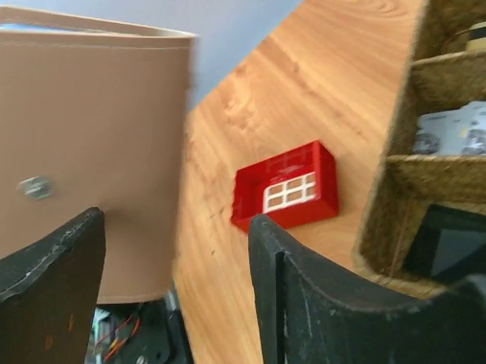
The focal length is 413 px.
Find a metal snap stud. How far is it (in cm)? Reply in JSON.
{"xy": [36, 188], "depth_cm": 13.6}
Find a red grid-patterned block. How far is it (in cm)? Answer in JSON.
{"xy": [287, 185], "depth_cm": 41.4}
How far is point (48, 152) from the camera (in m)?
0.132
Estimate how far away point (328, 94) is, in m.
0.445
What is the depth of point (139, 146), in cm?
13.7
